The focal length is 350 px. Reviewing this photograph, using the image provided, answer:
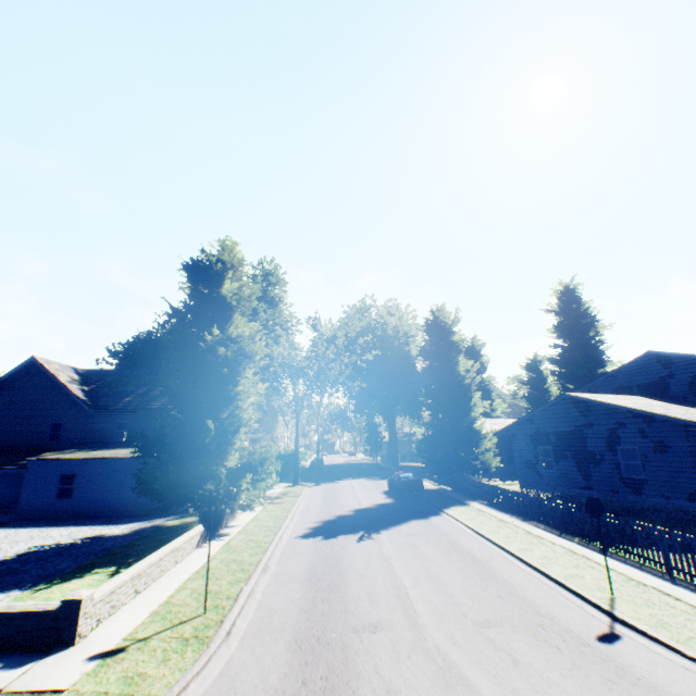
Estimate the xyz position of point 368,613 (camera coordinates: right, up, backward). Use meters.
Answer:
(0.49, -6.43, -8.41)

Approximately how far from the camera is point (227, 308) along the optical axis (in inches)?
764

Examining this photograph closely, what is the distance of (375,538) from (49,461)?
69.4 feet

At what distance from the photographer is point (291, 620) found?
8.20m

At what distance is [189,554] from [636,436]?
21873mm

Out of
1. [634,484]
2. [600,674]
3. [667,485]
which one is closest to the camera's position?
[600,674]

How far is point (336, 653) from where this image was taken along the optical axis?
6.88 m

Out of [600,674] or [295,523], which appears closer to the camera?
[600,674]

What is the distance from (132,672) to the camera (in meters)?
6.26

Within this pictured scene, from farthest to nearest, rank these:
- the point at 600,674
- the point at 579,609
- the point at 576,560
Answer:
1. the point at 576,560
2. the point at 579,609
3. the point at 600,674

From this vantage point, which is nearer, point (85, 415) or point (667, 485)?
point (667, 485)

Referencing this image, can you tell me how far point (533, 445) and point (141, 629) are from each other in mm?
23578

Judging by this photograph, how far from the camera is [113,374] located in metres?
32.6

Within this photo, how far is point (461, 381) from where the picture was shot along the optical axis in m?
28.8

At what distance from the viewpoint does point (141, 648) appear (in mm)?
6996

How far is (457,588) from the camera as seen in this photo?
9719mm

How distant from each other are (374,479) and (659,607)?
1265 inches

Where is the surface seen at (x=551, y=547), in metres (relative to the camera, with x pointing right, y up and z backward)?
(7.54, -7.38, -12.87)

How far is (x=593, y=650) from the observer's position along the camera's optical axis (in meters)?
6.77

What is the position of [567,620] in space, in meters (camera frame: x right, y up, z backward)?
(5.00, -6.21, -7.94)

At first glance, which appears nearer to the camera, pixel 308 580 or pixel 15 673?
pixel 15 673

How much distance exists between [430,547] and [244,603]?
7433 mm

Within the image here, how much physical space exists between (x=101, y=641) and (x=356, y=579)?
6385 mm
